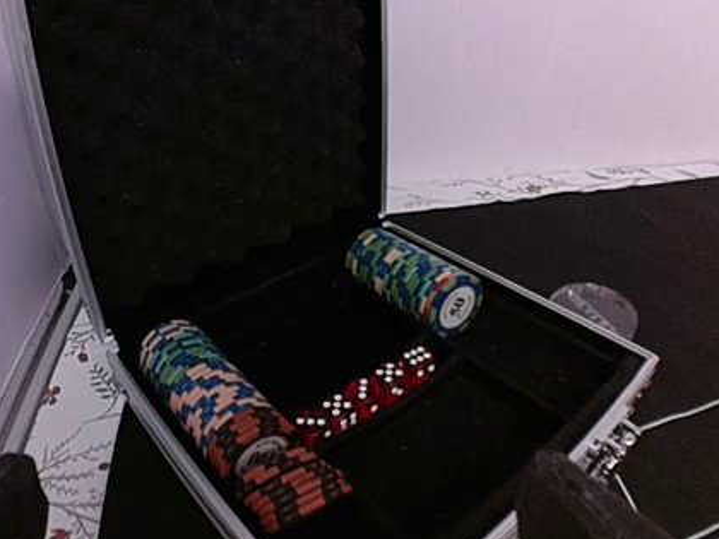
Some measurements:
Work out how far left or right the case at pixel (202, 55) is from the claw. left 0.039 m
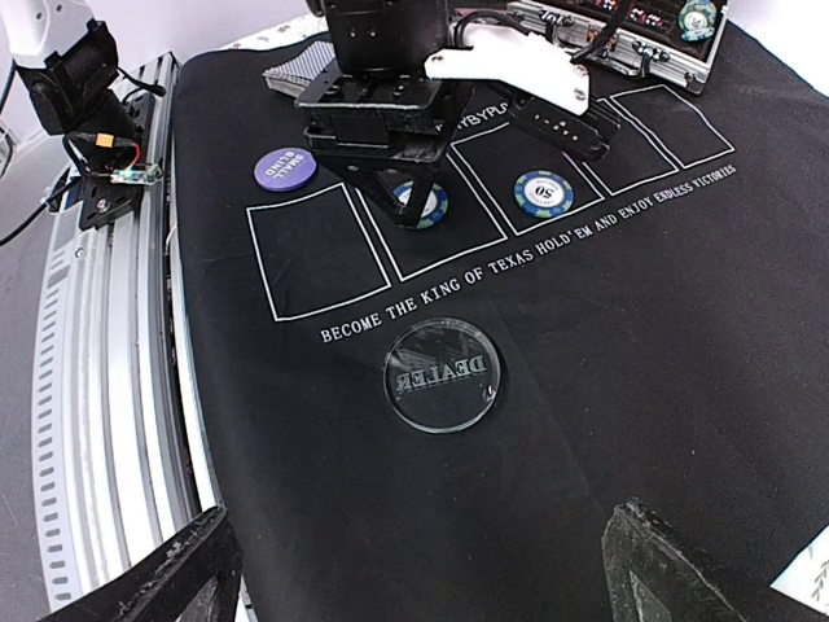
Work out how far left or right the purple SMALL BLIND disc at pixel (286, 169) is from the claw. left 0.096 m
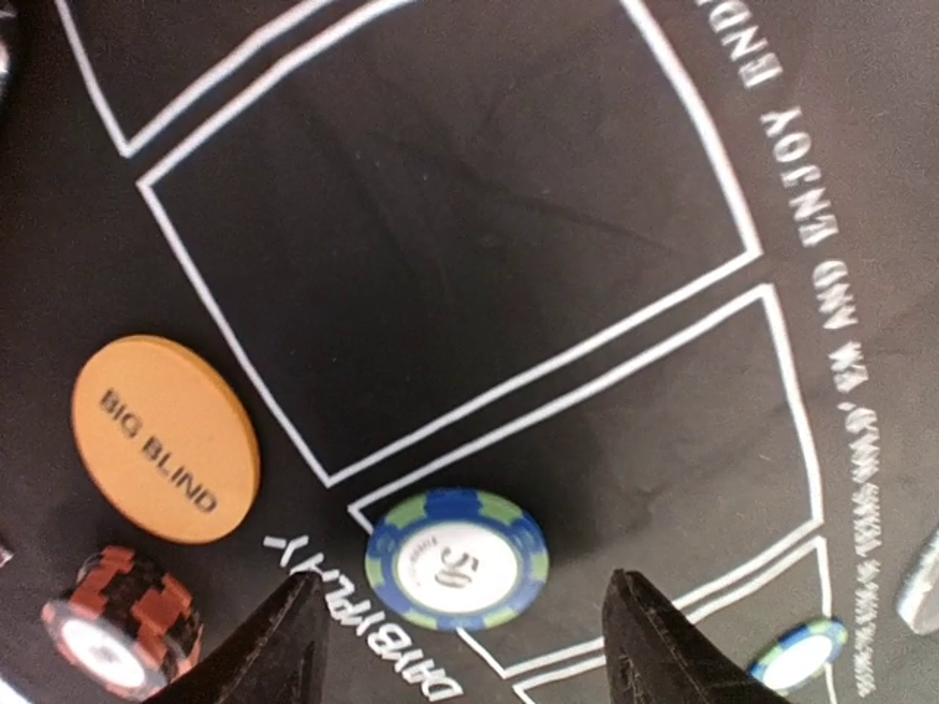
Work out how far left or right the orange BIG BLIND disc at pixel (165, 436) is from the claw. left 0.064 m
